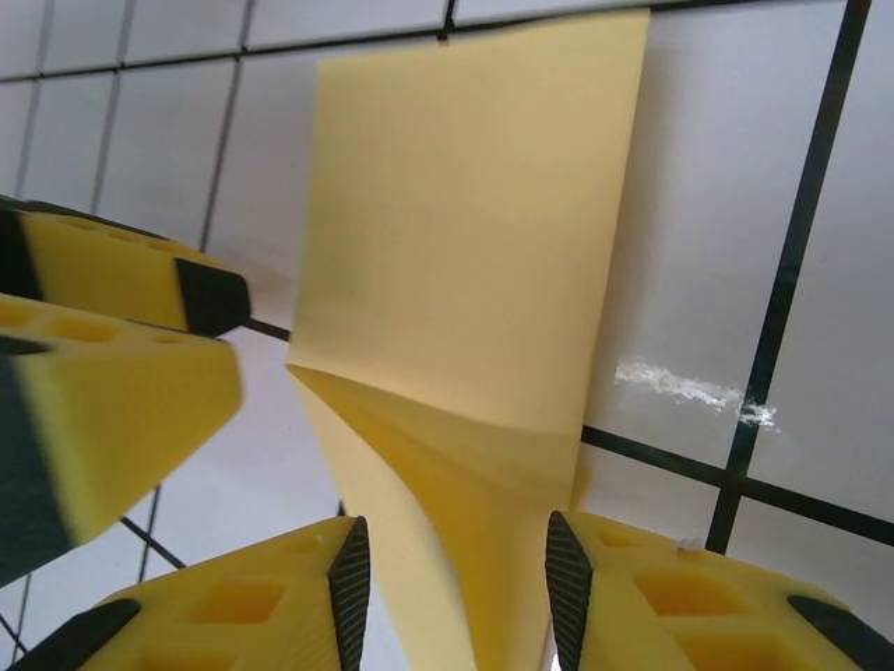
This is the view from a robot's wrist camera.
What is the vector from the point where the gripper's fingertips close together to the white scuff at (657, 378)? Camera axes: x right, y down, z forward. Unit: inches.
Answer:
(1.7, -1.0, 1.1)
